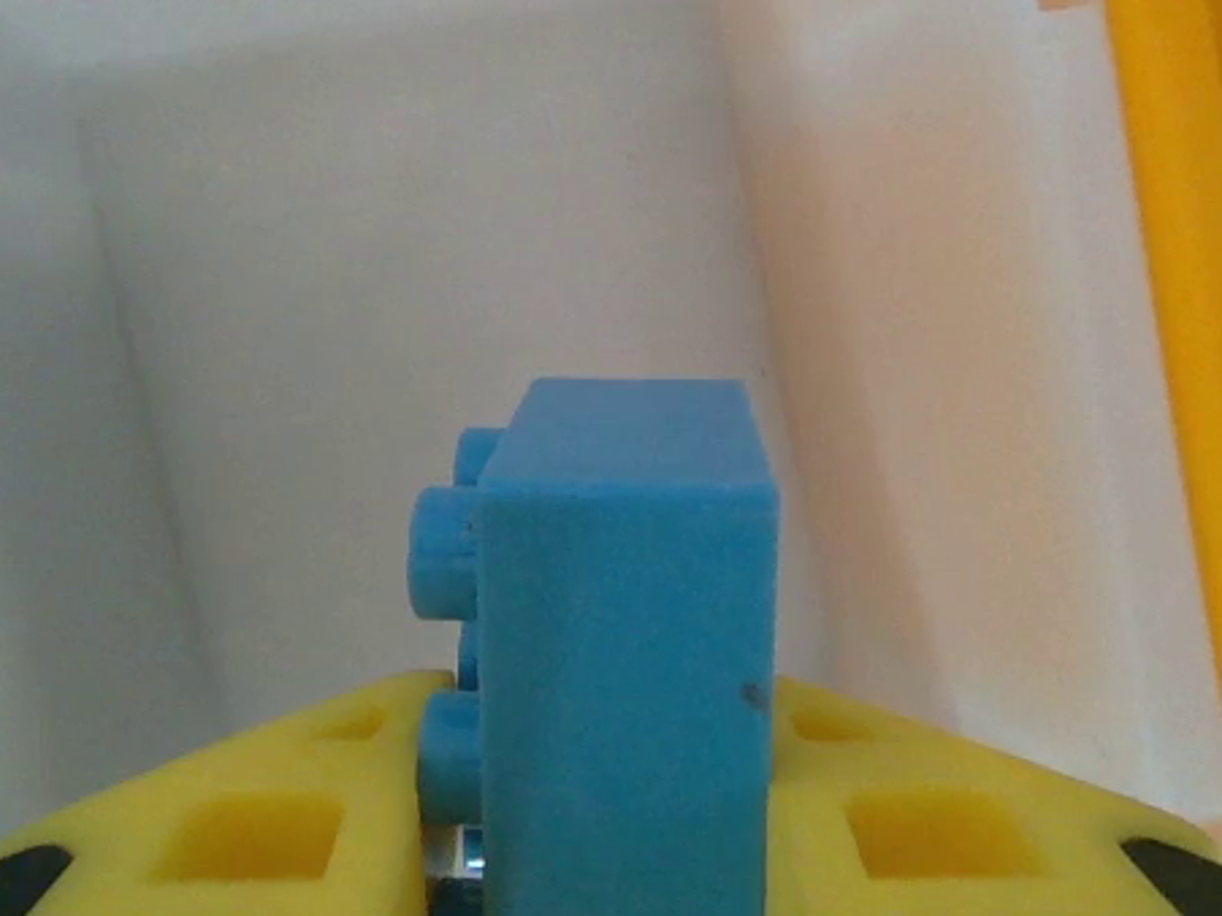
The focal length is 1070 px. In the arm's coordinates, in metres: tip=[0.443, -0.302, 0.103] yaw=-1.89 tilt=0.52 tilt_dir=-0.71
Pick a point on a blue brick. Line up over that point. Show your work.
Blue brick: pixel (627, 624)
Where the gripper would land: (592, 731)
Error right in the image ≈ -0.004 m
Error up in the image ≈ 0.016 m
Image right, in the arm's axes = (cos(yaw), sin(yaw)) = (cos(-1.89), sin(-1.89)) = (-0.314, -0.949)
Image up, in the arm's axes = (-sin(yaw), cos(yaw)) = (0.949, -0.314)
Move = error right · image right + error up · image up = -0.004 · (-0.314, -0.949) + 0.016 · (0.949, -0.314) = (0.016, -0.001) m
Target = tip + move = (0.443, -0.302) + (0.016, -0.001) = (0.459, -0.303) m
Length of the move = √(0.016² + (-0.001)²) = 0.016 m
Lined up to begin with (within 0.02 m)? 0.016 < 0.02, so yes
